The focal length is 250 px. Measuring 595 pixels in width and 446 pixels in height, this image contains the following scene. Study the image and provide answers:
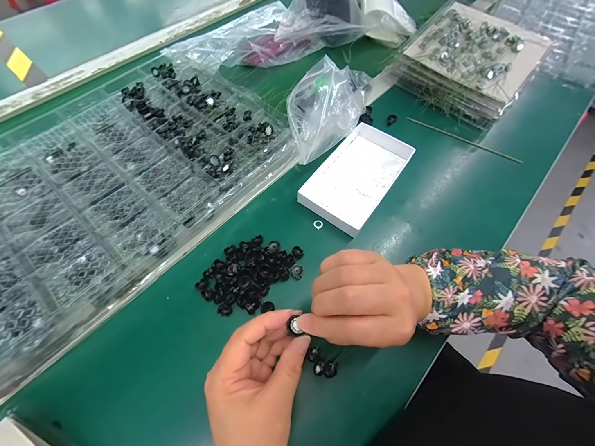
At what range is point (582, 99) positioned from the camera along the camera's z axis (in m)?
0.504

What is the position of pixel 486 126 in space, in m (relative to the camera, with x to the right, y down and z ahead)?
(0.329, -0.167, 0.439)

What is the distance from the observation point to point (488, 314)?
0.241 m

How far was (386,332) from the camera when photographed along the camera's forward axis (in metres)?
0.171

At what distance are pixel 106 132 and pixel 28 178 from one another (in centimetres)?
11.9

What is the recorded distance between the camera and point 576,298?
0.749 ft

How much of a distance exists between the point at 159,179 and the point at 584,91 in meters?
0.813

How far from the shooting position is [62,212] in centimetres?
32.4

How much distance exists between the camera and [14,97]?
18.66 inches

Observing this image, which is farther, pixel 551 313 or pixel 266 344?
pixel 551 313

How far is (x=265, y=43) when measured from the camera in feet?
1.695

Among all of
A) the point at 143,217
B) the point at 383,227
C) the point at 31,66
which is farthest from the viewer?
the point at 31,66

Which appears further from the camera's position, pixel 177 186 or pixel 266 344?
pixel 177 186

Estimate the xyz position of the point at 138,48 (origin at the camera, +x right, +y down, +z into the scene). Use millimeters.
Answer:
(-347, -381, 553)

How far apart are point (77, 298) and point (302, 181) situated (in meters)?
0.303

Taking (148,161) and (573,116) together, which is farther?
(573,116)

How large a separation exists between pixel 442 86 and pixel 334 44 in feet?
0.867

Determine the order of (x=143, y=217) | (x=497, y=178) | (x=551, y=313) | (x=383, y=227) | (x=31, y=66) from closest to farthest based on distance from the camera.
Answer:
(x=551, y=313) < (x=143, y=217) < (x=383, y=227) < (x=497, y=178) < (x=31, y=66)

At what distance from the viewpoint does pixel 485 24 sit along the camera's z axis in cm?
46.3

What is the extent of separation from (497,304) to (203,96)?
18.90 inches

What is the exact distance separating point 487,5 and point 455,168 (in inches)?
24.18

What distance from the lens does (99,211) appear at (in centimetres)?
32.4

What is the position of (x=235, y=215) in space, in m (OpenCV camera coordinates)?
(-0.091, -0.011, 0.367)
